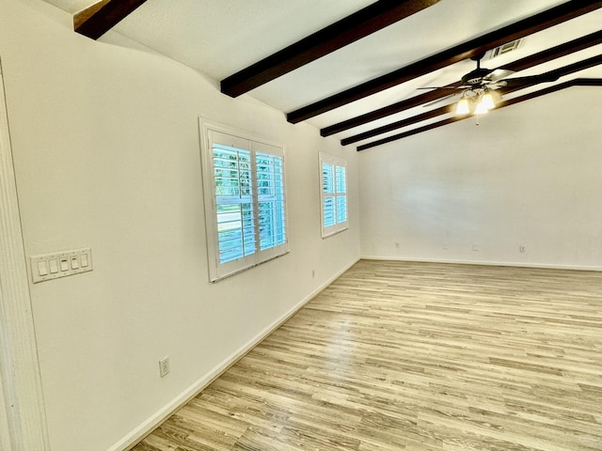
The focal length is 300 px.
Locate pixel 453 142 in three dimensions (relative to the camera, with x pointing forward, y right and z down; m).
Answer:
(5.73, 2.96, -1.61)

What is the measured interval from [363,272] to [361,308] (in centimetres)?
185

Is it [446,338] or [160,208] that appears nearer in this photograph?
[160,208]

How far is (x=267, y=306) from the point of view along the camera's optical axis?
3.15 meters

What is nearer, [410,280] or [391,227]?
[410,280]

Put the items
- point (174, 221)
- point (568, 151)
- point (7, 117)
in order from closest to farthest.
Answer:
point (7, 117) < point (174, 221) < point (568, 151)

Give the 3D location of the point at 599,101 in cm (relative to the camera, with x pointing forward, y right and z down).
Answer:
(477, 481, -199)

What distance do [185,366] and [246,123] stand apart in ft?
6.99

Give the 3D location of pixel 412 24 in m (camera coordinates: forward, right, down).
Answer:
(2.25, 0.85, -1.53)

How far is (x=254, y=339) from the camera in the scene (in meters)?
2.92

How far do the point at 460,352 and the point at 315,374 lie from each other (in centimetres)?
133

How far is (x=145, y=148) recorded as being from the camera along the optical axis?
1850 millimetres

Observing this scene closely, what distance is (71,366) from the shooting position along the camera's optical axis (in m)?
1.47

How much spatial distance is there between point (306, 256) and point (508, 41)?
304 centimetres

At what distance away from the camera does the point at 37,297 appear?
1.35 m

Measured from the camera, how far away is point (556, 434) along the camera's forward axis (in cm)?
170

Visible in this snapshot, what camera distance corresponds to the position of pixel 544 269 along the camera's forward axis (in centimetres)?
521

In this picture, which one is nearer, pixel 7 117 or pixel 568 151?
pixel 7 117

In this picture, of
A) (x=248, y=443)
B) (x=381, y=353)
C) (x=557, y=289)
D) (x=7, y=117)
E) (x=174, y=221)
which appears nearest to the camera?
(x=7, y=117)

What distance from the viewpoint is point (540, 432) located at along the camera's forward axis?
5.64ft

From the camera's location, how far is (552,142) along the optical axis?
16.7 feet

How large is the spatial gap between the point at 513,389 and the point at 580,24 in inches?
130

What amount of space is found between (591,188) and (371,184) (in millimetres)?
3652
